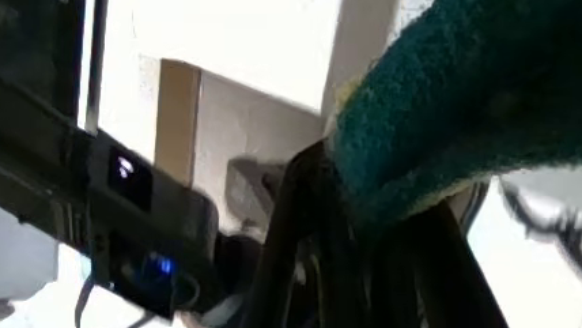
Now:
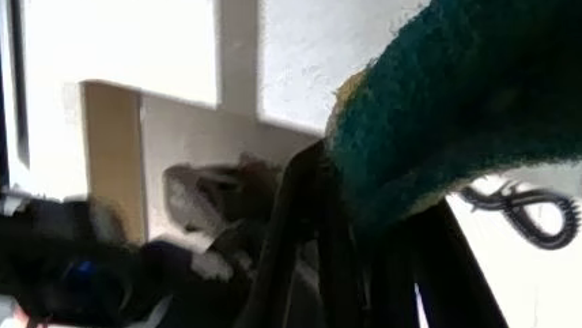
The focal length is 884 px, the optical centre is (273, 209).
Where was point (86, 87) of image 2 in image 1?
[164, 65]
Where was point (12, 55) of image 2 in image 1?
[94, 22]
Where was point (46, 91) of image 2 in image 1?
[124, 63]
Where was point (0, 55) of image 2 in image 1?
[84, 20]
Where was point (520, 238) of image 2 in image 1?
[573, 272]
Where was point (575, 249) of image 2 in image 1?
out of view
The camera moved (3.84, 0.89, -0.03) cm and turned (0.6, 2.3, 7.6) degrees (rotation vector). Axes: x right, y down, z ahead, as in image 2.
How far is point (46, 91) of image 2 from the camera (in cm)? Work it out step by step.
In image 1: (124, 63)
Lens distortion: small
Without the rotation = (124, 63) rotated by (-0.6, -2.3, -7.6) degrees = (70, 95)
Disparity in x = 70 - 46 = 24 px
Pixels from centre = 70 - 273 = -203 px
Depth = (focal length * move right - pixels from centre * move ahead) / disparity = (884 * 3.84 - (-203) * (-0.03)) / 24 = (3394.56 - 6.09) / 24 = 3388.47 / 24 = 141.2 cm
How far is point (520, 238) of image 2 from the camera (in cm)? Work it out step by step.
In image 1: (573, 272)
Lens distortion: small
Without the rotation = (573, 272) rotated by (-0.6, -2.3, -7.6) degrees = (540, 243)
Disparity in x = 540 - 520 = 20 px
Pixels from centre = 540 - 273 = 267 px
Depth = (focal length * move right - pixels from centre * move ahead) / disparity = (884 * 3.84 - 267 * (-0.03)) / 20 = (3394.56 - (-8.01)) / 20 = 3402.57 / 20 = 170.1 cm
